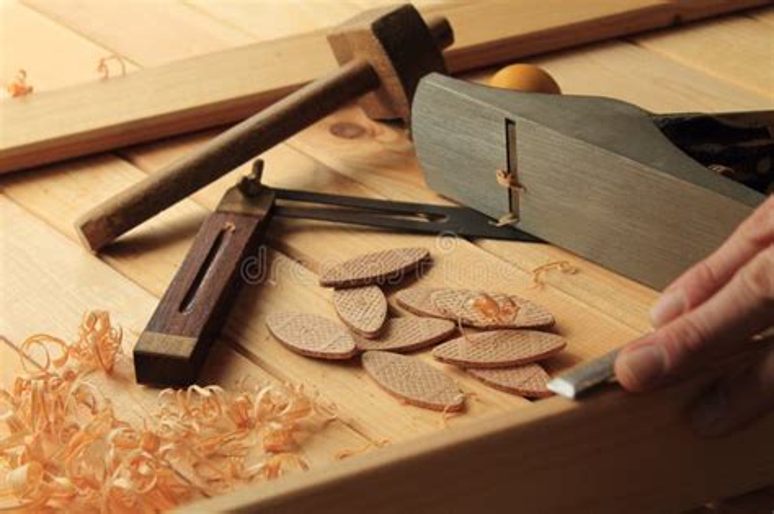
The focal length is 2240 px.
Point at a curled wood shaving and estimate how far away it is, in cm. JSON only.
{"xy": [361, 449], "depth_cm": 89.1}
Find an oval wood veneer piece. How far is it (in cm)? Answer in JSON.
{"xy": [500, 348], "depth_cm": 93.4}
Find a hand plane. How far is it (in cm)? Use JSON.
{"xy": [595, 172], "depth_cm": 97.4}
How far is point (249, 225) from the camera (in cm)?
101.0
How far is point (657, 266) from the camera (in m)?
0.970
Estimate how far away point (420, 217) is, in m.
1.036
